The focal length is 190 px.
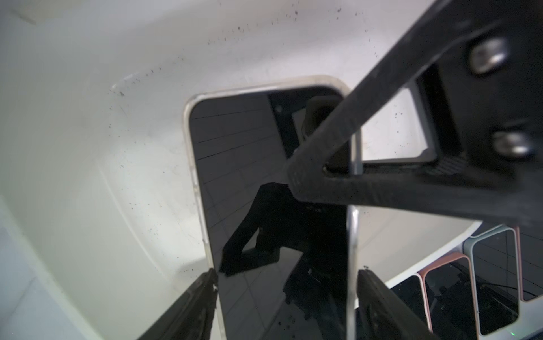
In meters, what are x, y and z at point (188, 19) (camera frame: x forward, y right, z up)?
(0.170, -0.082, 0.126)

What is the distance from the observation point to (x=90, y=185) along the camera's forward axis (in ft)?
0.560

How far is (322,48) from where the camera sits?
20.2 cm

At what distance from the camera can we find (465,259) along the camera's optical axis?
251 millimetres

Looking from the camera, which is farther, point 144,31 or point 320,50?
point 320,50

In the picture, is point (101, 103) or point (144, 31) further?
point (101, 103)

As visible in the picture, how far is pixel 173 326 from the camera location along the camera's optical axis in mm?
63

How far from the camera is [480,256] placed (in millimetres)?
253

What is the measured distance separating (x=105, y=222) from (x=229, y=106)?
179mm

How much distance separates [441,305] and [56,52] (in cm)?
46.8

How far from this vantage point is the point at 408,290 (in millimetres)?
244

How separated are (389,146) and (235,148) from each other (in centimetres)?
20.7

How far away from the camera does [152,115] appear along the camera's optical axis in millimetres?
189

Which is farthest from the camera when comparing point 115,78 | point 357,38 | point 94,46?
point 357,38

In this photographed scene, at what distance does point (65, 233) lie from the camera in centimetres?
14.1

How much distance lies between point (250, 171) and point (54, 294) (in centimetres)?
16.1

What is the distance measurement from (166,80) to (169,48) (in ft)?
0.090

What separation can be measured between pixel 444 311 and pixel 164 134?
40.5 centimetres

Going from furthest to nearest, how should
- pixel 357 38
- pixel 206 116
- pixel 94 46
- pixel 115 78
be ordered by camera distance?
1. pixel 357 38
2. pixel 115 78
3. pixel 94 46
4. pixel 206 116

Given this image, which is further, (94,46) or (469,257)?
(469,257)

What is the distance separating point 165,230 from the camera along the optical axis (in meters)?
0.205

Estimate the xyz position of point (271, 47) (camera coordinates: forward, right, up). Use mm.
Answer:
(195, -8, 118)

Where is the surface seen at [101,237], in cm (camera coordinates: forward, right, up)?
(16.4, -15.4, -5.4)
